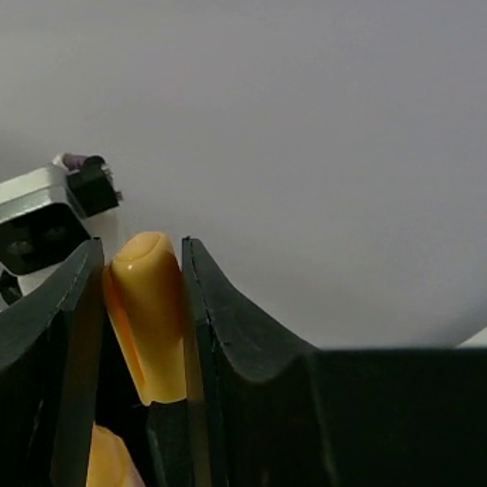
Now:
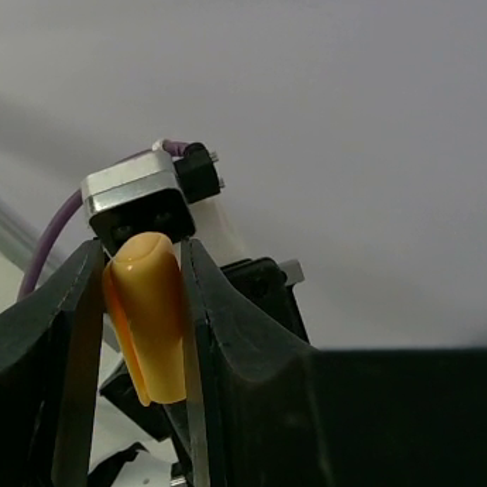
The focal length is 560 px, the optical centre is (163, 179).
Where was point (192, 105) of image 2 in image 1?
[136, 114]
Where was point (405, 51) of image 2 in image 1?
[341, 61]
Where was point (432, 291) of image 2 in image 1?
[373, 296]
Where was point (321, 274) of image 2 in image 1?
[266, 281]
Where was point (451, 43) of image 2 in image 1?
[383, 53]
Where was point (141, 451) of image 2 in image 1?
hidden
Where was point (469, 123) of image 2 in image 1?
[403, 131]
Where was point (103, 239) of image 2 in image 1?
moved
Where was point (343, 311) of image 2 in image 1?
[289, 317]
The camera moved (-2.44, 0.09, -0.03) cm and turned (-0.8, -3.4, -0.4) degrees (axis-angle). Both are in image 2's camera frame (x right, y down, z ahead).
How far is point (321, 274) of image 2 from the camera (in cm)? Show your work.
Match in image 1: (266, 281)
Lens distortion: small
Corrected for the turn = (266, 281) rotated by (0.8, 3.4, 0.4) degrees = (300, 275)
Shift in x = 300 - 321 = -21 px
Pixels from centre = 300 - 163 = 137 px
Depth = (focal length * move right - pixels from centre * move ahead) / shift = (560 * (-2.44) - 137 * (-0.03)) / (-21) = (-1366.4 - (-4.11)) / (-21) = -1362.29 / (-21) = 64.9 cm
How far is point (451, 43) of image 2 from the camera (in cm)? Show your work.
Match in image 1: (383, 53)
Lens distortion: small
Corrected for the turn = (383, 53) rotated by (0.8, 3.4, 0.4) degrees = (424, 43)
Shift in x = 424 - 451 = -27 px
Pixels from centre = 424 - 163 = 261 px
Depth = (focal length * move right - pixels from centre * move ahead) / shift = (560 * (-2.44) - 261 * (-0.03)) / (-27) = (-1366.4 - (-7.83)) / (-27) = -1358.57 / (-27) = 50.3 cm
